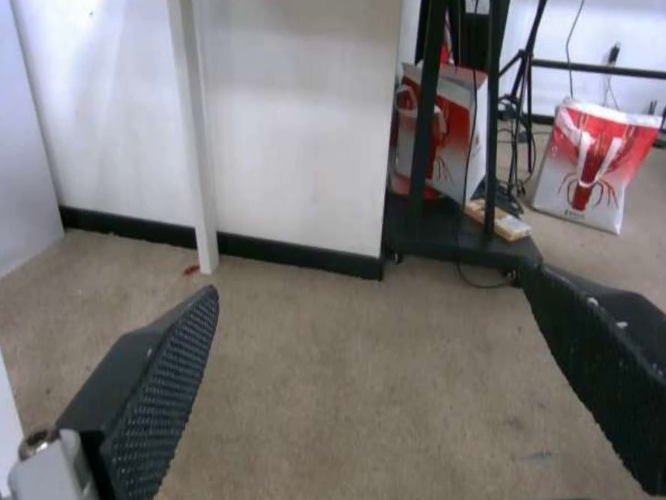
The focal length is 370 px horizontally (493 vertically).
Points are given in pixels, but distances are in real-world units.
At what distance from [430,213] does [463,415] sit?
518mm

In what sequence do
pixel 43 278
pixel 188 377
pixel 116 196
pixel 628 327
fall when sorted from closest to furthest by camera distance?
pixel 628 327
pixel 188 377
pixel 43 278
pixel 116 196

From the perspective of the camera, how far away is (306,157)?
33.33 inches

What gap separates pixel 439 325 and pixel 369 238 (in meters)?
0.23

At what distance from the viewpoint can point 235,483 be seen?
0.51 meters

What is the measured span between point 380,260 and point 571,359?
0.82 m

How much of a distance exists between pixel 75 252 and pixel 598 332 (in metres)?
1.11

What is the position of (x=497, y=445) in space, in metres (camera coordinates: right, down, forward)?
(0.269, 0.239, 0.584)

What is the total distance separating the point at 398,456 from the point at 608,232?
1.14 meters

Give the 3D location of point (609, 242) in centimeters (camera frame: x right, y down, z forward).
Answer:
(92.4, -1.8, 119.3)

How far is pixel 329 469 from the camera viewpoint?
0.54 m

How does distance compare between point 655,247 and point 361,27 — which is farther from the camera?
point 655,247

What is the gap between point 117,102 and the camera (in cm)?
87.4

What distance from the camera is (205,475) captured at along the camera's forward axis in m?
0.52

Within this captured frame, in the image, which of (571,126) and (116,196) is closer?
(116,196)

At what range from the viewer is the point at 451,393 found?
0.66 m

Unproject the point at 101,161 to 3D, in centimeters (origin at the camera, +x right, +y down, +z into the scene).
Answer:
(-59.1, -17.0, 93.4)

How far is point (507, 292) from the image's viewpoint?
0.92 metres

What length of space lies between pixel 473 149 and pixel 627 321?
0.93 meters

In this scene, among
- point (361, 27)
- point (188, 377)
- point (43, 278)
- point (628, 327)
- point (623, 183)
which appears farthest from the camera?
point (623, 183)

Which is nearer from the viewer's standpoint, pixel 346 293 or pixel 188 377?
pixel 188 377

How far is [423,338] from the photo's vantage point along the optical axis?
768mm

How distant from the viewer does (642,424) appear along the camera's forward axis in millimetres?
70
